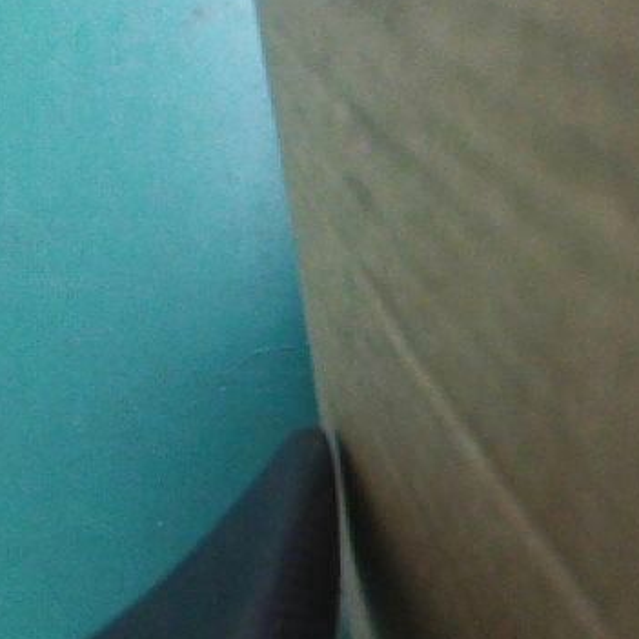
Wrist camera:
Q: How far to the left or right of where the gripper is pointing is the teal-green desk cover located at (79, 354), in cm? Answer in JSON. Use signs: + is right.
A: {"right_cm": -8.5}
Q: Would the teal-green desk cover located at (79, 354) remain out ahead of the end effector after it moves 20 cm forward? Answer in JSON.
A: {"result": false}
